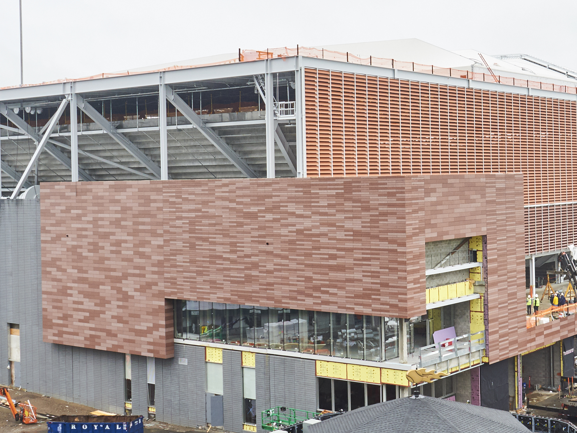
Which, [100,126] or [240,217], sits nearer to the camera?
[240,217]

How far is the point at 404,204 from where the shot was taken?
37351 millimetres

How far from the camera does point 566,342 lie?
169ft

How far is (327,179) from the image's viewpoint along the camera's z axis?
131 feet

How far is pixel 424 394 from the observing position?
4051cm

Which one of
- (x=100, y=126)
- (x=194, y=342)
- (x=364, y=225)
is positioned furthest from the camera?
(x=100, y=126)

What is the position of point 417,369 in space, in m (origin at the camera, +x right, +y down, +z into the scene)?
(5.82, 6.86, 37.49)

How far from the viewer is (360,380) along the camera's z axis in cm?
3909

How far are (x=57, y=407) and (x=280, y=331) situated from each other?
55.4 ft

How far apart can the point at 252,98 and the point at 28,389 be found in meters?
23.5

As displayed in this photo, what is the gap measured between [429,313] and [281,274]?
24.7 ft

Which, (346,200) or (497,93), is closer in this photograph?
(346,200)

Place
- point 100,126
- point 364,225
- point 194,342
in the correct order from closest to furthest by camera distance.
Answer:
point 364,225
point 194,342
point 100,126

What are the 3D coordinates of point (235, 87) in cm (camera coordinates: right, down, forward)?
(-293, -747, 4940)

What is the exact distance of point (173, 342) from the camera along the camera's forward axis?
154 ft

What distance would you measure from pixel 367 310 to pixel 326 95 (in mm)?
12424

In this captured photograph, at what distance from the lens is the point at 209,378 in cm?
4547

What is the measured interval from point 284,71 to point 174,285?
12.8 metres

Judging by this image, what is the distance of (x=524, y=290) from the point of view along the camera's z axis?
45038mm

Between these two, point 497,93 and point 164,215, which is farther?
point 497,93

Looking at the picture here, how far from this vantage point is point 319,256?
1582 inches

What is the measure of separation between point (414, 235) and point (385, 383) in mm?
6808

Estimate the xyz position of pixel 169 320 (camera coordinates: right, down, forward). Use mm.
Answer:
(-6168, 5498, 46809)
